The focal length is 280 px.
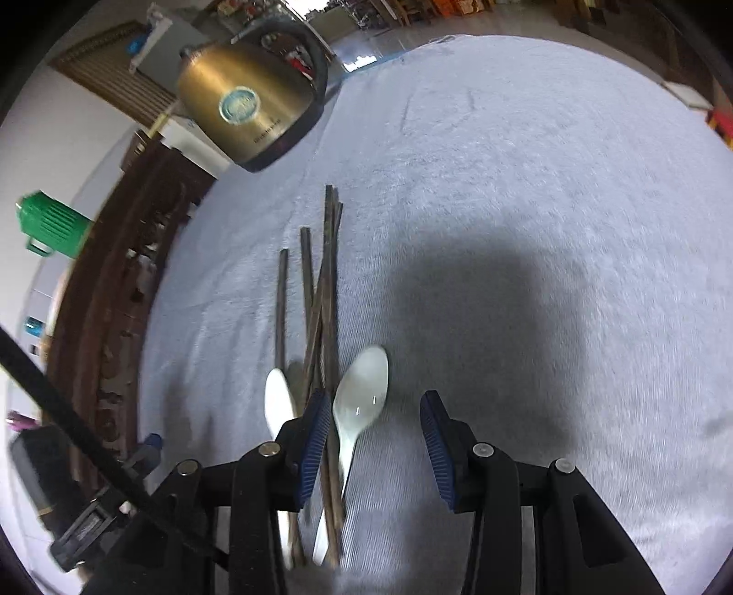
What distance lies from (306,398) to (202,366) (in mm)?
154

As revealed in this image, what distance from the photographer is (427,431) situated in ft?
0.334

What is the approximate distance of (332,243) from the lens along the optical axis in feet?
0.636

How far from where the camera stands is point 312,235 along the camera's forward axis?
0.214 meters

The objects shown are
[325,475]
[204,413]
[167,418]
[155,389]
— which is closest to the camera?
[325,475]

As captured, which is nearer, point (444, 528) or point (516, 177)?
point (444, 528)

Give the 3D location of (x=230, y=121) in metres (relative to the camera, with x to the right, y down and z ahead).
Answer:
(-0.160, -0.229, 0.228)

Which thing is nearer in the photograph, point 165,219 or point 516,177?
point 516,177

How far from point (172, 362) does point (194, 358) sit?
7.6 cm

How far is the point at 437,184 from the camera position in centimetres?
16.8

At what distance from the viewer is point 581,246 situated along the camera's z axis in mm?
110

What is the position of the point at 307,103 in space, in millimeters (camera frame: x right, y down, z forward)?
(-79, -269, 261)

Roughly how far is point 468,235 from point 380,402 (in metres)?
0.102

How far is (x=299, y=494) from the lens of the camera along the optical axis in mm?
68

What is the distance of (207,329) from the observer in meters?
0.260

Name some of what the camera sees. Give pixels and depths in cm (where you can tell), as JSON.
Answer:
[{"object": "chopsticks", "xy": [325, 274], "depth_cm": 18.4}, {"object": "dark wooden sideboard", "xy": [119, 256]}, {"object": "green thermos", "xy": [50, 224]}]

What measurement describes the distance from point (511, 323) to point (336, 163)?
21.3 cm

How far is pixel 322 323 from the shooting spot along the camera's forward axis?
0.569ft
